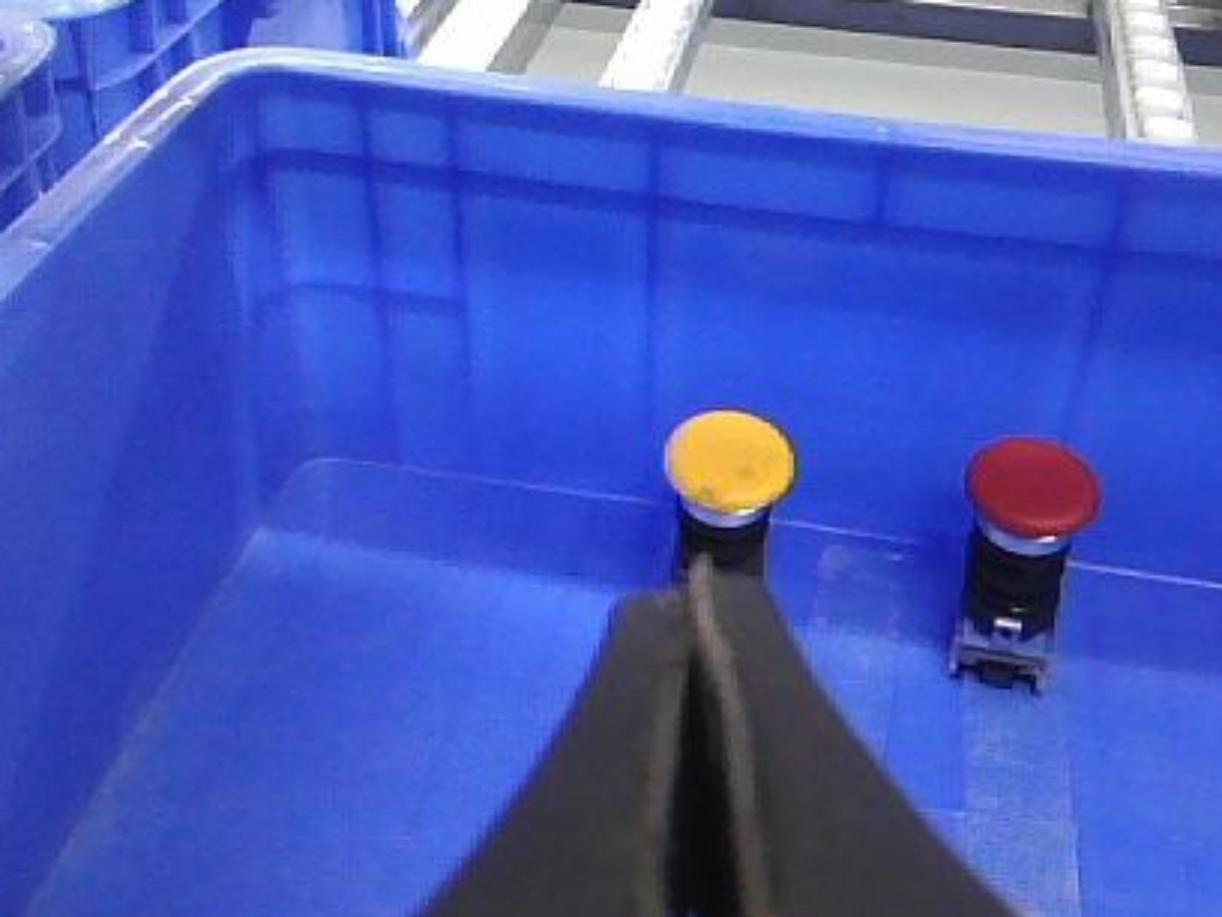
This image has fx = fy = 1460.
The yellow button: how wide?
[A] 3.7 cm
[B] 7.8 cm
Answer: [A] 3.7 cm
the depth at the yellow button?
[A] 42.4 cm
[B] 10.1 cm
[C] 86.8 cm
[D] 20.7 cm
Answer: [A] 42.4 cm
